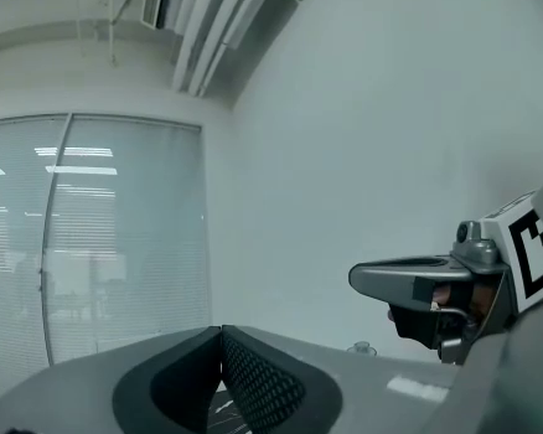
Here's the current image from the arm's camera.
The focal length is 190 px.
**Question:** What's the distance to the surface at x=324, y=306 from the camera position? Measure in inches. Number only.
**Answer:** 29.1

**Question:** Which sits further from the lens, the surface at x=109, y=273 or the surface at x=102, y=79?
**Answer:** surface at x=102, y=79

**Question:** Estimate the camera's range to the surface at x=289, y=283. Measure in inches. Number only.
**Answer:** 36.3

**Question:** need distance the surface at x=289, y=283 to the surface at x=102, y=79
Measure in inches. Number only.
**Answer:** 87.7

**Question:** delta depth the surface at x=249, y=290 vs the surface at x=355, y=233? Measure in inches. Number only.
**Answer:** 20.4

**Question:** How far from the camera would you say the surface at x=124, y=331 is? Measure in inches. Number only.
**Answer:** 30.4

